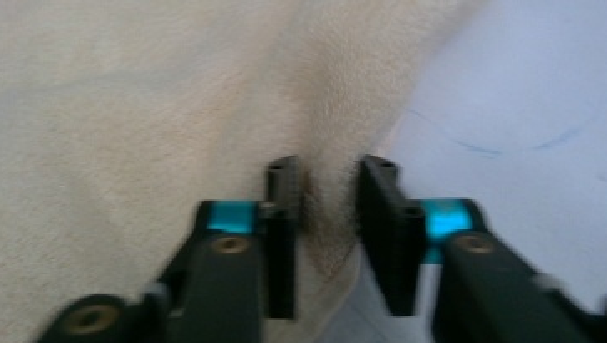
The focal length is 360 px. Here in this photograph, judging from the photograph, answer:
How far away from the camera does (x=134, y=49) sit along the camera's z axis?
140 millimetres

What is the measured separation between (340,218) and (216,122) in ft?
0.17

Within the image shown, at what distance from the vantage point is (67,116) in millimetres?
115

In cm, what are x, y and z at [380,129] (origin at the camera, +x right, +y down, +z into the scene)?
(2.2, -1.2, 10.4)

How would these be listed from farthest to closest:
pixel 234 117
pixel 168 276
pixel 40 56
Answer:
pixel 40 56, pixel 234 117, pixel 168 276

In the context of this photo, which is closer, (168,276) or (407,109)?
(168,276)

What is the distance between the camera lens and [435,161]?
11.7 centimetres

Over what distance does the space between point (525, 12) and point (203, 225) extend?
141mm

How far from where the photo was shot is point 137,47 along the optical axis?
0.14 meters

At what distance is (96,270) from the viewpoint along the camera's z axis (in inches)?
3.68

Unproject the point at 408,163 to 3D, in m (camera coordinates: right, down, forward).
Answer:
(0.033, -0.003, 0.115)

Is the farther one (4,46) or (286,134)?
(4,46)

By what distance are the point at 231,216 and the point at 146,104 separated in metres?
0.06

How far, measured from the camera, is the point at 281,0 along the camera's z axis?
0.474 feet

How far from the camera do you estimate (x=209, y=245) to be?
0.07m

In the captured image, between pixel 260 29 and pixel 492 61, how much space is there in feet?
0.28

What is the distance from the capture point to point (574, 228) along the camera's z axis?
0.11 metres

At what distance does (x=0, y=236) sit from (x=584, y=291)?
6.32 inches

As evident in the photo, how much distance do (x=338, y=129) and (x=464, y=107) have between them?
0.05 meters

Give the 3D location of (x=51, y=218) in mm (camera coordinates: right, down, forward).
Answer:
(-70, 13, 98)

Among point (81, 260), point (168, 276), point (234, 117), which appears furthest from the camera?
point (234, 117)

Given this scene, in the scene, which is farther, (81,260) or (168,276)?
(81,260)

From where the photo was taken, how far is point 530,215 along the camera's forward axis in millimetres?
110
